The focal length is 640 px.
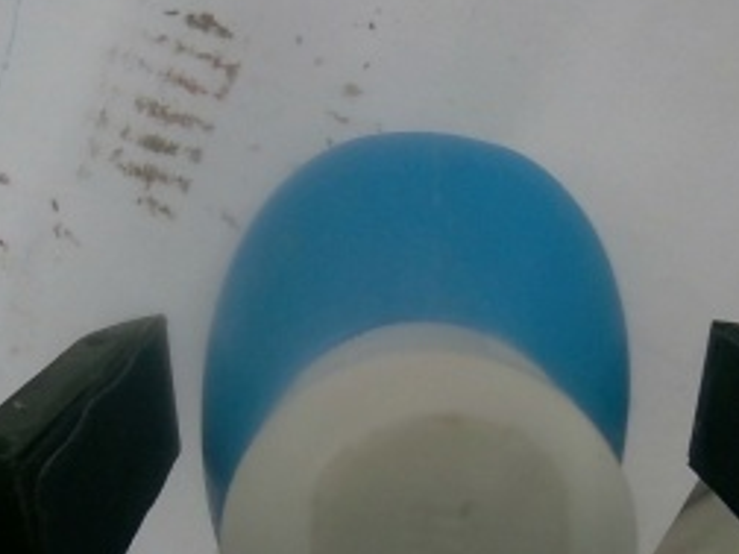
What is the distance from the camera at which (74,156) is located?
9.09 inches

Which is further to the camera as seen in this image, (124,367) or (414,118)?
(414,118)

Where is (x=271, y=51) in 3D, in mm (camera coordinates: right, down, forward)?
(-34, -78, 224)

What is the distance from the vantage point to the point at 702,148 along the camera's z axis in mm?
226

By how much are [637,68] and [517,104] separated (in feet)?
0.140

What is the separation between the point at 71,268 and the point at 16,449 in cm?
19.2

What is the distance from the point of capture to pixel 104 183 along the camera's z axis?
23.2cm

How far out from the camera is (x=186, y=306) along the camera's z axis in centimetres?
23.7

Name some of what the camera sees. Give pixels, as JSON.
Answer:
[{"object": "bottle", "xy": [423, 291]}]

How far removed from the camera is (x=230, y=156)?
230mm

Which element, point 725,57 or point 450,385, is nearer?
point 450,385

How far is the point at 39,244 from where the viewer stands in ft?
0.773

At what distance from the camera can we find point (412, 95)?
0.225 metres

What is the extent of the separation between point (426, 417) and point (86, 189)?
0.224m

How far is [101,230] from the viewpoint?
23.4cm

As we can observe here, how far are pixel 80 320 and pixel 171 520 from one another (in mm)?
86

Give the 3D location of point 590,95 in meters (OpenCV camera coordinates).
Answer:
(0.077, -0.063, 0.224)

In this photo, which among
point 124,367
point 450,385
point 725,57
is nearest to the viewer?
point 450,385
